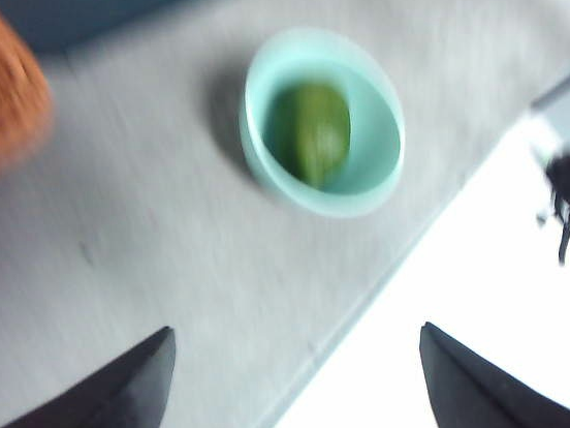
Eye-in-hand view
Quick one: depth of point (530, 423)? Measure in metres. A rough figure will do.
Around 0.07 metres
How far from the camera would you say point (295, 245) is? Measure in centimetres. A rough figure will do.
Around 34 centimetres
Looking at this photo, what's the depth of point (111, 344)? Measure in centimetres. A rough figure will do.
Around 27 centimetres
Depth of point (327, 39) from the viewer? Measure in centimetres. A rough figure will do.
Around 40 centimetres
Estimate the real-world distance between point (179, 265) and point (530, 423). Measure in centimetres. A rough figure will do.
Around 25 centimetres
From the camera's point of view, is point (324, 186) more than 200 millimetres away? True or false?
True
